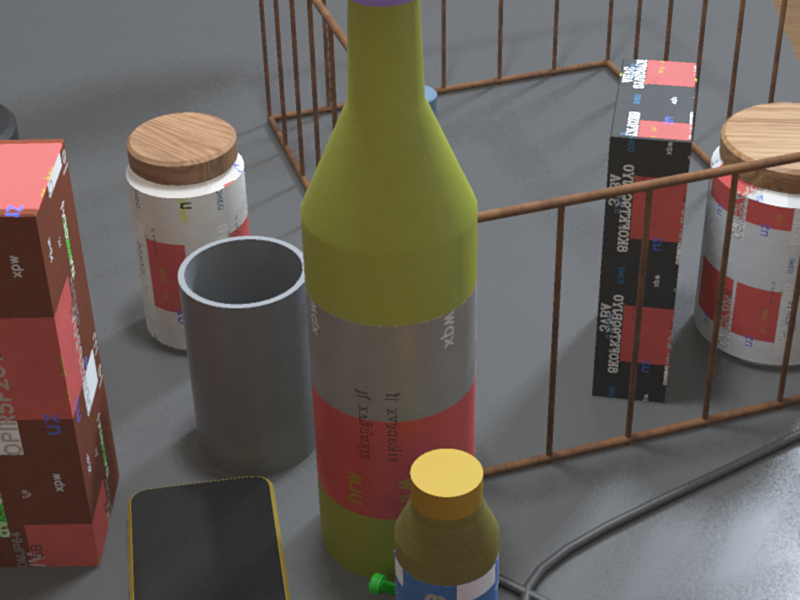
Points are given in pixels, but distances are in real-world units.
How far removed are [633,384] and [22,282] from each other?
12.45 inches

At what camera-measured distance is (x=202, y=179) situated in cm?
80.2

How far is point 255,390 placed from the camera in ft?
2.445

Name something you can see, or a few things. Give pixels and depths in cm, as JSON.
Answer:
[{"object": "jar", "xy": [181, 205], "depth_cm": 80.4}, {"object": "mug", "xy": [248, 354], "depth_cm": 73.2}]

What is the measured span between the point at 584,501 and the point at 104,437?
0.243 meters

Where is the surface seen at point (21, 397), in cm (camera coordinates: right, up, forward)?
(-16.9, -4.3, 66.5)

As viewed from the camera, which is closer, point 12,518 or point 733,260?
point 12,518

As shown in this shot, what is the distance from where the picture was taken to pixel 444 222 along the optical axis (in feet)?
2.011

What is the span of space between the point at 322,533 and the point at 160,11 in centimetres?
66.8

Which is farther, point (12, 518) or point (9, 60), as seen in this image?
point (9, 60)

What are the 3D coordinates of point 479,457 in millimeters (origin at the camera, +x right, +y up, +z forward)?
(42, -83, 786)

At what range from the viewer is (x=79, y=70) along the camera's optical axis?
1.179 m

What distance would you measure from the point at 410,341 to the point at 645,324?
0.668 feet

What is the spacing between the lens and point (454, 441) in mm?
679

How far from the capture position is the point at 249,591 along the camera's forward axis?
0.698 m

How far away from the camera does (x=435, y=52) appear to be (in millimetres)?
1194

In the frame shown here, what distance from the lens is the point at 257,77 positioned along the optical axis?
1163mm

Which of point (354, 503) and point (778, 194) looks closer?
point (354, 503)
